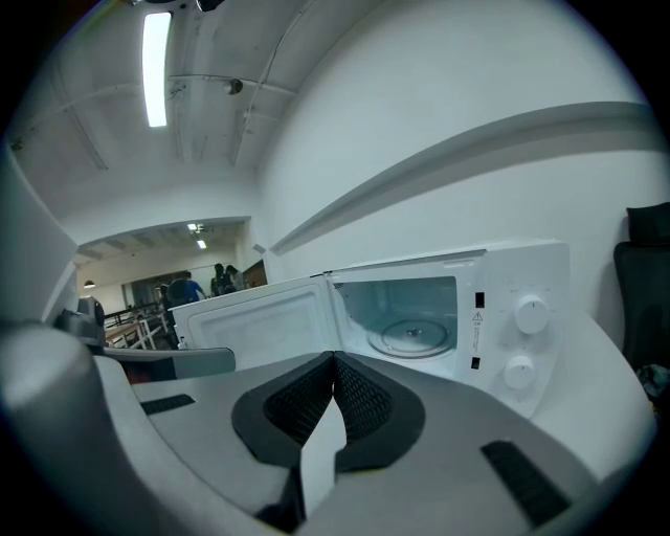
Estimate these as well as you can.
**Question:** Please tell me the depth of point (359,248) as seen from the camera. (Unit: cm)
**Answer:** 127.1 cm.

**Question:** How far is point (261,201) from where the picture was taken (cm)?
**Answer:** 244.6 cm.

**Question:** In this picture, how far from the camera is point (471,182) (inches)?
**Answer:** 23.5 in.

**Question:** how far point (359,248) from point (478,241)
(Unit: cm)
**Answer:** 82.9 cm.

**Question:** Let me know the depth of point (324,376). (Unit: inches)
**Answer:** 3.7 in.

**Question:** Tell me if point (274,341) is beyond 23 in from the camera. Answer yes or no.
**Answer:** No.

